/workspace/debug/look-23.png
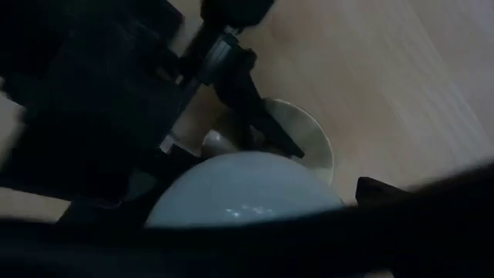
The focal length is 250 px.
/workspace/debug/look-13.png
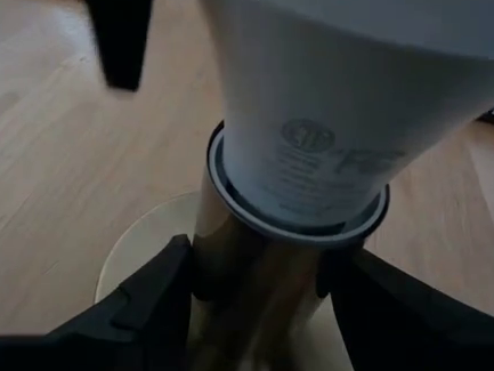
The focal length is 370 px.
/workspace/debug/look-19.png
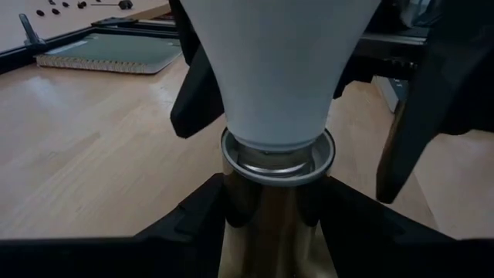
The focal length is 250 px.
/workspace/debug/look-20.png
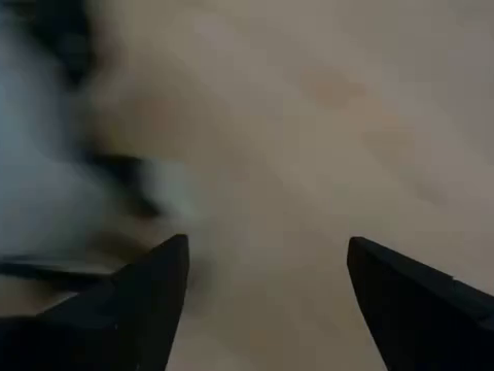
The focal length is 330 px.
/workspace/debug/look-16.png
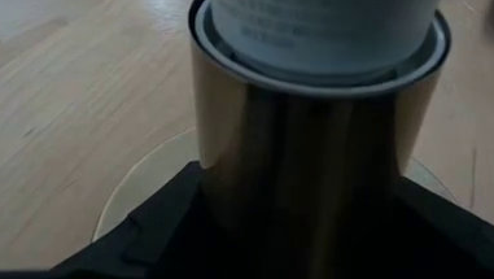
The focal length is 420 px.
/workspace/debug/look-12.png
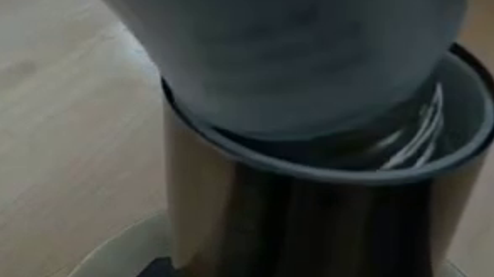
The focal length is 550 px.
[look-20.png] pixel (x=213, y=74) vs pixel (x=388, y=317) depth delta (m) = 0.145
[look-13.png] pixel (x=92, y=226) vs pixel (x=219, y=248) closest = pixel (x=219, y=248)
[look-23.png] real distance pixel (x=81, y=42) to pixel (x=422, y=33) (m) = 0.203
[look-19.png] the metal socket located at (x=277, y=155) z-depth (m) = 0.072
